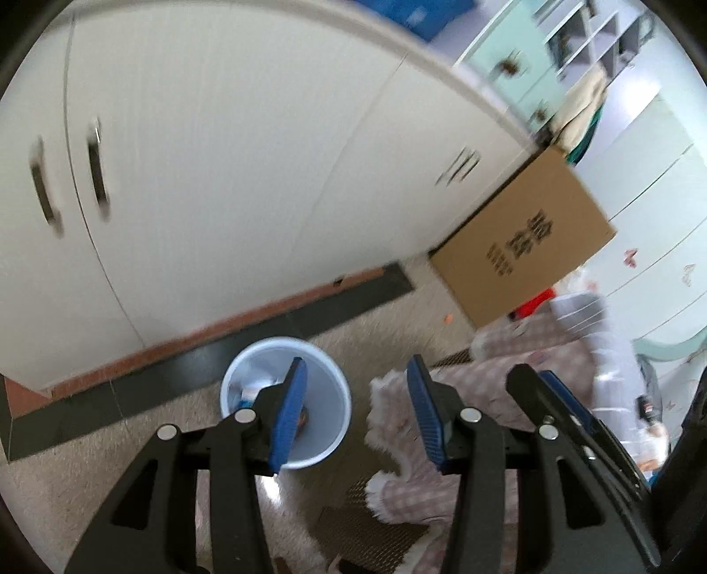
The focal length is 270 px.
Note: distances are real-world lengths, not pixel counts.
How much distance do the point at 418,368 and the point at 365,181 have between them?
45.0cm

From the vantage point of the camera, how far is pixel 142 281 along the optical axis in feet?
1.14

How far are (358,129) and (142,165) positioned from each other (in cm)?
29.4

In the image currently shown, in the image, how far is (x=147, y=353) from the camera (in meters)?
0.56

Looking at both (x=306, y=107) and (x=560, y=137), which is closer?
(x=306, y=107)

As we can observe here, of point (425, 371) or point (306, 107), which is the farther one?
point (306, 107)

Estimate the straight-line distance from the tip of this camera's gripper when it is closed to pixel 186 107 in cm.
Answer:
27.6

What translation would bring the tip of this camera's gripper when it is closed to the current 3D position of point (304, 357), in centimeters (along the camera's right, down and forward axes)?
(-10.2, 9.1, 40.8)

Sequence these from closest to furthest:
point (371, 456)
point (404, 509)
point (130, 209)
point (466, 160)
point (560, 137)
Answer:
1. point (130, 209)
2. point (404, 509)
3. point (466, 160)
4. point (371, 456)
5. point (560, 137)

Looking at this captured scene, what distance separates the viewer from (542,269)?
3.051ft

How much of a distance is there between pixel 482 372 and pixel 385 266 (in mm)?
873

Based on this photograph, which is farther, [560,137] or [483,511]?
[560,137]

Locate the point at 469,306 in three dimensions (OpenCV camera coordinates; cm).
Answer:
(55.4, 5.1, 123.1)

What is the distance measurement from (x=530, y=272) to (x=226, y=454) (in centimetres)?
120.3

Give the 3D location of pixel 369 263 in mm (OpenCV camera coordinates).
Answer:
(51, -112, 956)

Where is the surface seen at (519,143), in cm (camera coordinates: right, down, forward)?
(52.9, -49.0, 65.6)

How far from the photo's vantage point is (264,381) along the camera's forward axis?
670 mm

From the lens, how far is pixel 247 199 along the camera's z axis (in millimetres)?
359

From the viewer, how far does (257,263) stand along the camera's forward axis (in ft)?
1.77

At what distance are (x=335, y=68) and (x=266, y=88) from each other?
8.3 centimetres

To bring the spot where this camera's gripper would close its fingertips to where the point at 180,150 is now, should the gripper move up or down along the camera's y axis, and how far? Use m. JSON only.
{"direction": "up", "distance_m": 0.192}

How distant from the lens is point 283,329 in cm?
80.7

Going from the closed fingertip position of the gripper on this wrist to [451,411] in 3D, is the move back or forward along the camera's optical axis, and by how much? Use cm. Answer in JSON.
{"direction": "back", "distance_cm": 5.0}

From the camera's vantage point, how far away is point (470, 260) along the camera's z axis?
1.17 m

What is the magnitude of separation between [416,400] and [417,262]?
1.24 m

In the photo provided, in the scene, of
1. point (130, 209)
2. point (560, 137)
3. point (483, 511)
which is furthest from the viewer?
point (560, 137)

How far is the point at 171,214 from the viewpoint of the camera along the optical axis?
11.29 inches
